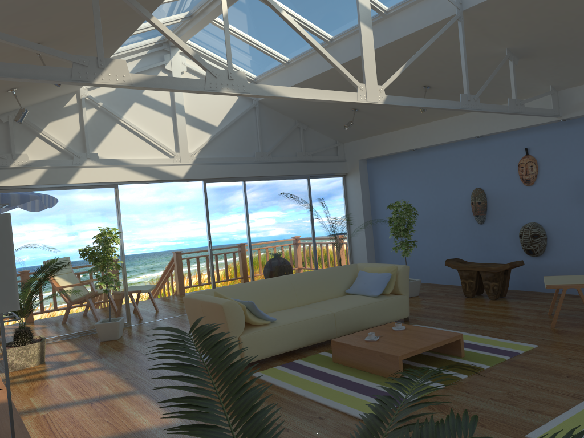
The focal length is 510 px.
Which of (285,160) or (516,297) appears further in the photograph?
(285,160)

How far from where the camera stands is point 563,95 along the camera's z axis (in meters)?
6.15

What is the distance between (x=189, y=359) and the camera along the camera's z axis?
1.40 meters

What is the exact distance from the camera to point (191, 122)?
7698 millimetres

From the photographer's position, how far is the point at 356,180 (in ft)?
30.2

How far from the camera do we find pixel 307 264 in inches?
348

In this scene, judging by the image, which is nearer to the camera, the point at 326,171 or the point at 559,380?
the point at 559,380

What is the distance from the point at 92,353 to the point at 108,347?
248 millimetres

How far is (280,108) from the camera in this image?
8471 millimetres

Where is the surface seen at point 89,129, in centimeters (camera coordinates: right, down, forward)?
(-273, -121, 683)

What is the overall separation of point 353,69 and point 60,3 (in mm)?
4162

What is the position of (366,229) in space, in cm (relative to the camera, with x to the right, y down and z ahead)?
(136, 19, 918)

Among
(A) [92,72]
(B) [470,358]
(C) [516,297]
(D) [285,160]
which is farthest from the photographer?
(D) [285,160]

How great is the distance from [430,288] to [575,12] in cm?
432

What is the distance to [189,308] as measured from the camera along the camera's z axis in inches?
197

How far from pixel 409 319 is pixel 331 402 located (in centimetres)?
248

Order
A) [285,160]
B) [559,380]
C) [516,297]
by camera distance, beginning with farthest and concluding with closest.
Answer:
[285,160] → [516,297] → [559,380]

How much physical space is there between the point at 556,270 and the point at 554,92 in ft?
7.45

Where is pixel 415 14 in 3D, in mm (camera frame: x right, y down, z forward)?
(1372, -2272, 5620)

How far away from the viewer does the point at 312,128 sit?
29.6ft

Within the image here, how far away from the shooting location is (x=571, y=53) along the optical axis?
5.44 meters

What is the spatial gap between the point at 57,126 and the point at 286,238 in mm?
3876

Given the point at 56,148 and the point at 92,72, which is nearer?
the point at 92,72
